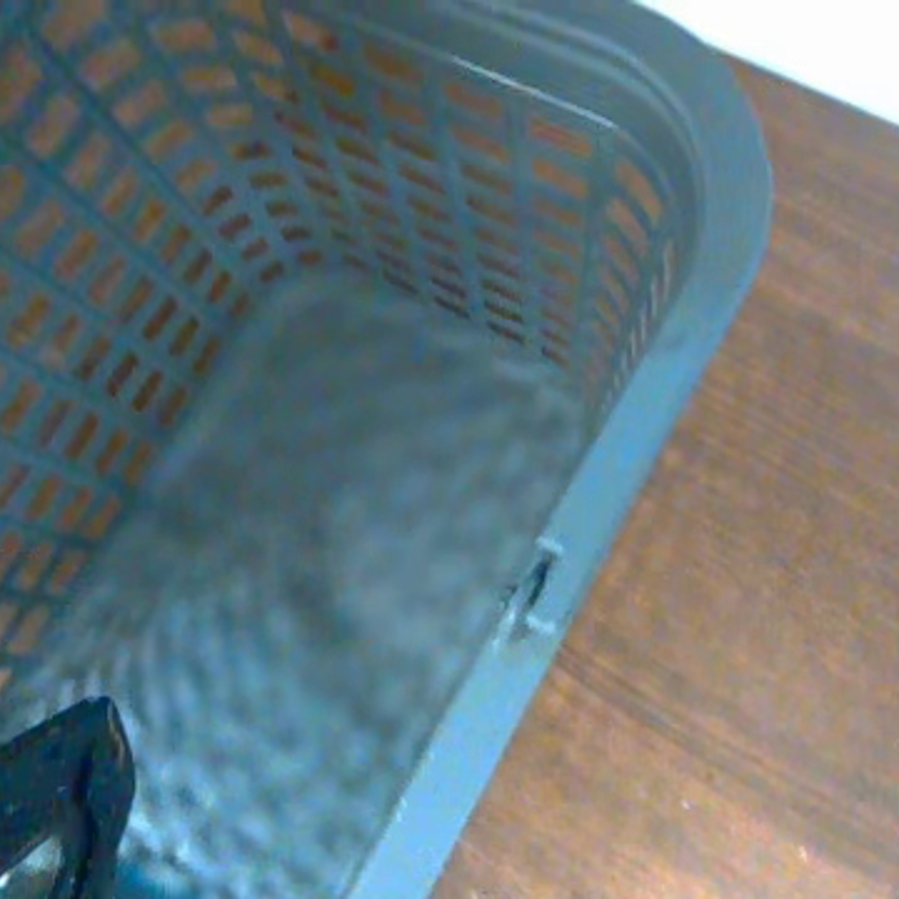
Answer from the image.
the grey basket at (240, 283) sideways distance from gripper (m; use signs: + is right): -0.17
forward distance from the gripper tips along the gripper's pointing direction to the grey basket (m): 0.40
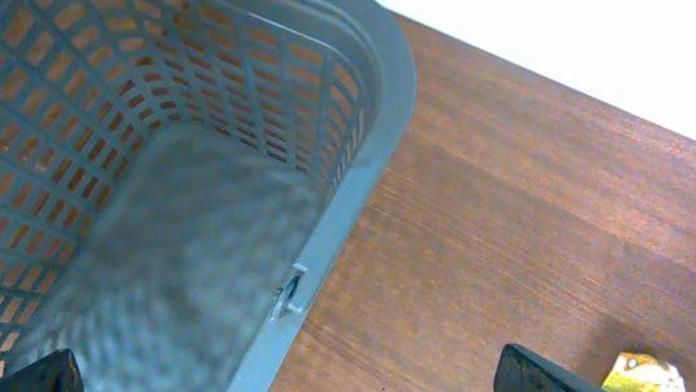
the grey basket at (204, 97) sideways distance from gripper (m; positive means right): -0.09
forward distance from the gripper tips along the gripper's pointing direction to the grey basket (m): 0.36
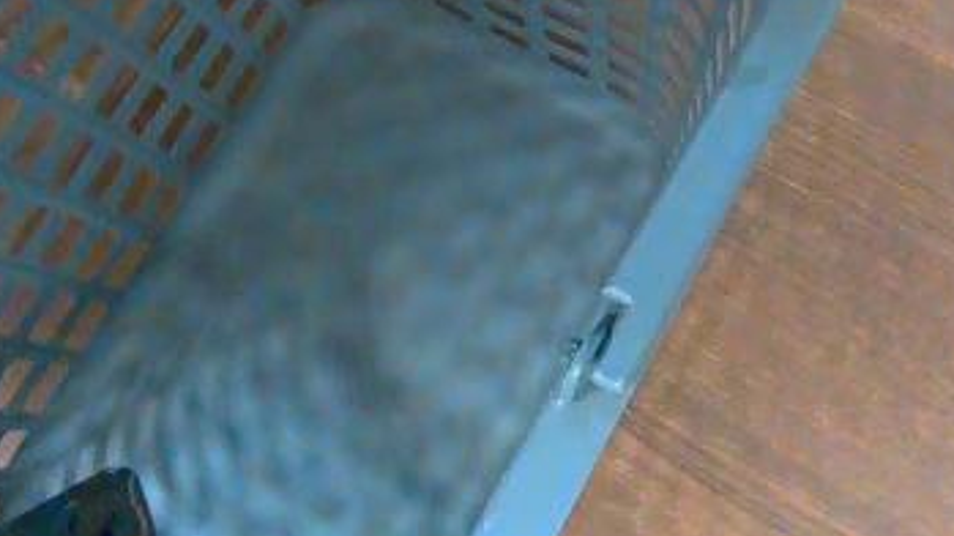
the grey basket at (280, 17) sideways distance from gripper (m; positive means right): -0.17
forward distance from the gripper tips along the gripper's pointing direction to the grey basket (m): 0.40
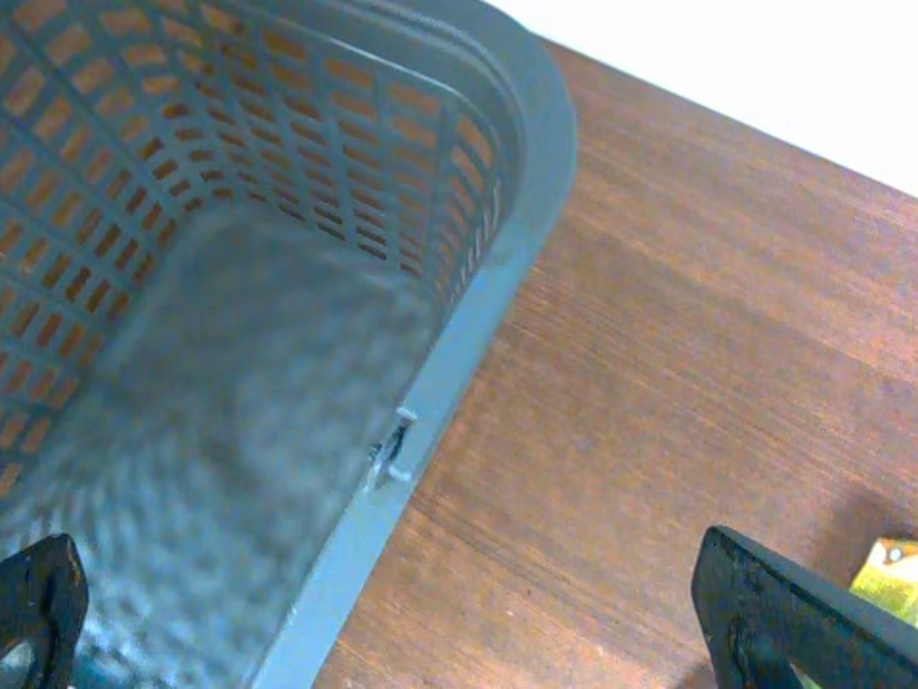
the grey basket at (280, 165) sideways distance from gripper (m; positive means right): -0.08
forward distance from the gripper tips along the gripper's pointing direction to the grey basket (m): 0.36
